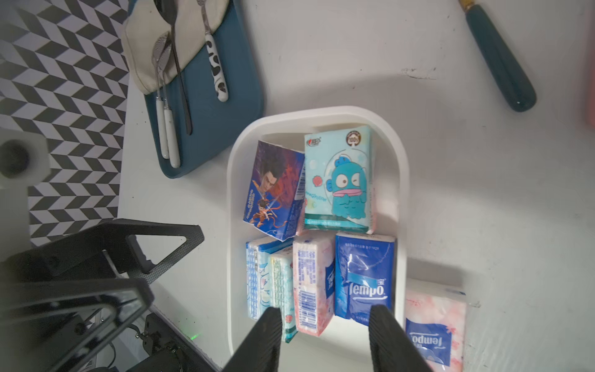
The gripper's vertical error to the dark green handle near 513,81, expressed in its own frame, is 87 mm up.
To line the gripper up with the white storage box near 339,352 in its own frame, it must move 149 mm down.
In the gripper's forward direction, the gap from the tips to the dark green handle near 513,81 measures 98 mm.
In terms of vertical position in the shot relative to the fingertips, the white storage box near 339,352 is further down.
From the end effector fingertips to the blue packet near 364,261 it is 74 mm.
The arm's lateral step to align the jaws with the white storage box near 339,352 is 30 mm to the right.
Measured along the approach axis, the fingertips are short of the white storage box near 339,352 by 64 mm.
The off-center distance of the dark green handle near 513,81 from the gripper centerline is 136 mm to the right.
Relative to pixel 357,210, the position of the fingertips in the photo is lower.
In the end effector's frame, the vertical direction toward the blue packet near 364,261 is down.
